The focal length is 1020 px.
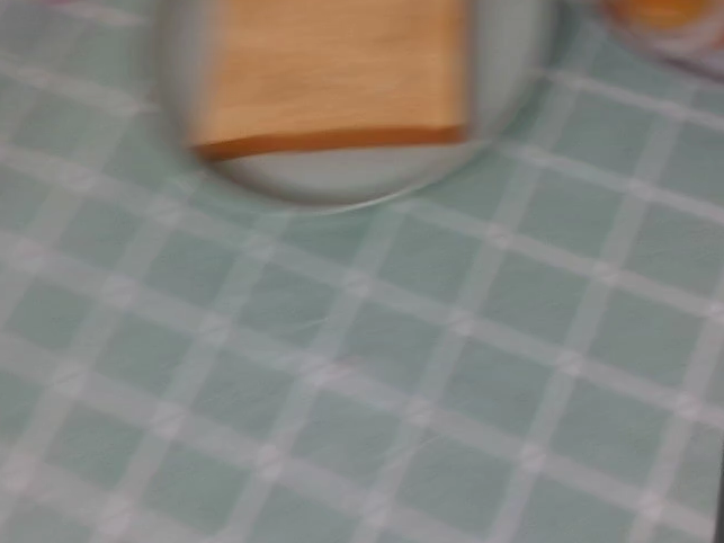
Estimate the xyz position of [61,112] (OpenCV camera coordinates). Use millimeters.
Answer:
(-141, -75, 490)

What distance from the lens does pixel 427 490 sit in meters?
0.396

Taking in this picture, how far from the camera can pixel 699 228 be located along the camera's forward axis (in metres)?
0.413

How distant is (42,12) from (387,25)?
0.192 metres

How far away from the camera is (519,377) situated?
0.405 meters

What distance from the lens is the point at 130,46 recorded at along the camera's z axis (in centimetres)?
49.6

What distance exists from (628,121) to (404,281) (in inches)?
4.71

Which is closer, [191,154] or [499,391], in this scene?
[499,391]

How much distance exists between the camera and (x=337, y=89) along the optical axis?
1.379 feet

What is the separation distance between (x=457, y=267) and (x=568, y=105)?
8.9 cm

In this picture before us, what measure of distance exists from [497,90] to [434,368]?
126 millimetres

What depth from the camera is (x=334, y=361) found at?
16.59 inches

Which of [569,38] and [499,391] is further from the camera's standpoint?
[569,38]

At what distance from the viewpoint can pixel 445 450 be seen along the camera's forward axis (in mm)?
401

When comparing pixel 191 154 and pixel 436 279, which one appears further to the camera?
pixel 191 154

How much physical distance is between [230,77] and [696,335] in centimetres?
21.8

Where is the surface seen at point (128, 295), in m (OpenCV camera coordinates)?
(-0.100, 0.010, 0.449)

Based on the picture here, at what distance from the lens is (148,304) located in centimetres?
44.6

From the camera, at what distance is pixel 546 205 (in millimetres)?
429

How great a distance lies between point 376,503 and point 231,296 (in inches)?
4.27

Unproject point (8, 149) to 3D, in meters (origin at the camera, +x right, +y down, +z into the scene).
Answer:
(-0.164, -0.057, 0.488)
